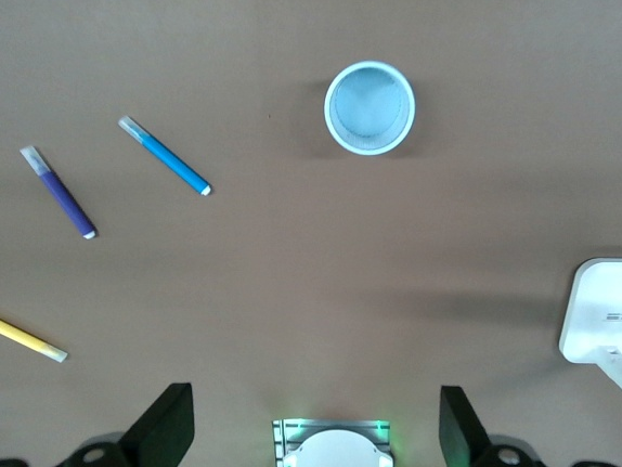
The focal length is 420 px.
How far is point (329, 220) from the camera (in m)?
0.56
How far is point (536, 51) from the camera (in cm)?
48.1
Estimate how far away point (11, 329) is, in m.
0.63
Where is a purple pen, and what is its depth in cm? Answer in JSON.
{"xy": [57, 193], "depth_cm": 54.3}
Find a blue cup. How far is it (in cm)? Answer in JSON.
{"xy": [370, 107], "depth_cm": 50.4}
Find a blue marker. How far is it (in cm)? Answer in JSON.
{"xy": [165, 156], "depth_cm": 52.5}
